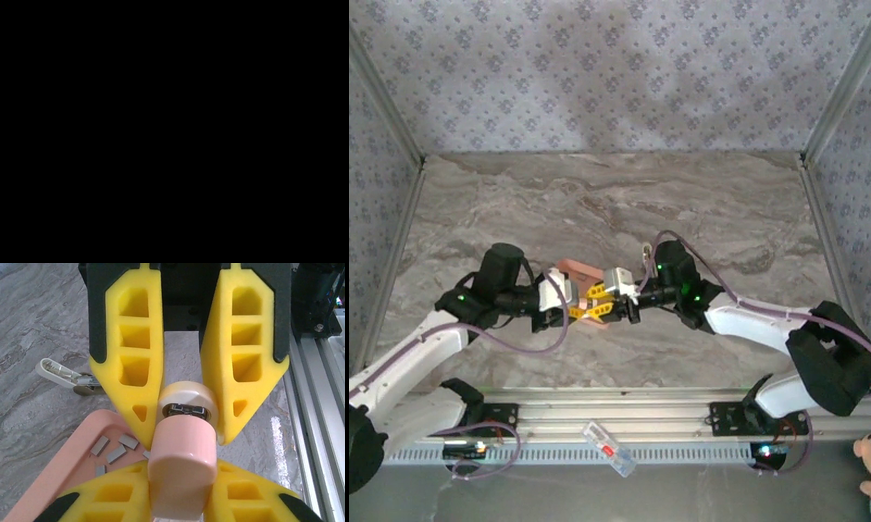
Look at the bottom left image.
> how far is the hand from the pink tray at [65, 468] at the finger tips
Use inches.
roughly 8.3 in
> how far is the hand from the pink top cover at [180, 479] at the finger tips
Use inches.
roughly 1.2 in
